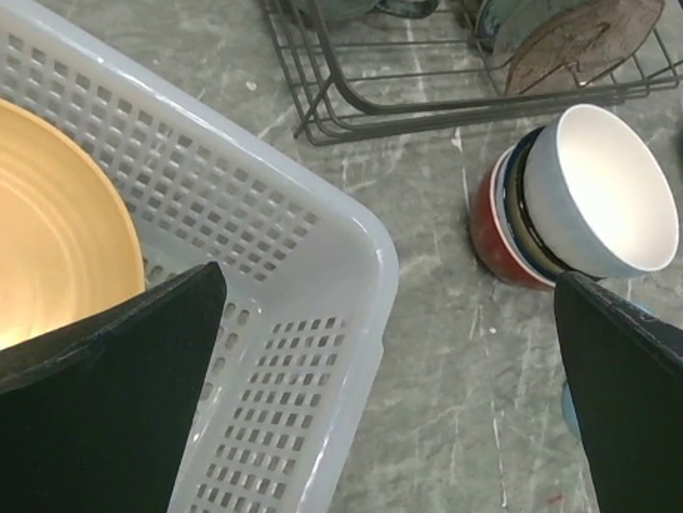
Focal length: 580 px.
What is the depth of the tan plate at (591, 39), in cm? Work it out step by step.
True size ≈ 14.1 cm
Edges: (508, 75), (661, 12)
Apparent size = √((661 - 508)² + (75 - 12)²) = 165 px
Distance = focal length × true size / apparent size = 580 × 14.1 / 165 = 49.6 cm
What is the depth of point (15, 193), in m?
0.27
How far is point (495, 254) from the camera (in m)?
0.42
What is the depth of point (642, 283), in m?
0.56
